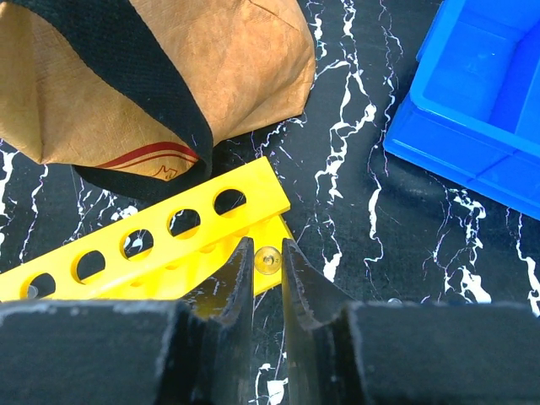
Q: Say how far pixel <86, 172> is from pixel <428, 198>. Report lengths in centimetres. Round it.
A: 30 centimetres
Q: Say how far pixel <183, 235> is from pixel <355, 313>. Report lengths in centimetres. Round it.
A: 19 centimetres
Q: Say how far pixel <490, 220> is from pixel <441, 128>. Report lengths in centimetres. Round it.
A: 11 centimetres
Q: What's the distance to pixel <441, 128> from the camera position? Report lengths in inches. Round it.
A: 10 inches
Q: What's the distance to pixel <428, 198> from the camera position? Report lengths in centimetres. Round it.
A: 31 centimetres
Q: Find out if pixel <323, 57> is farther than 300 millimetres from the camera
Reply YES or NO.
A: YES
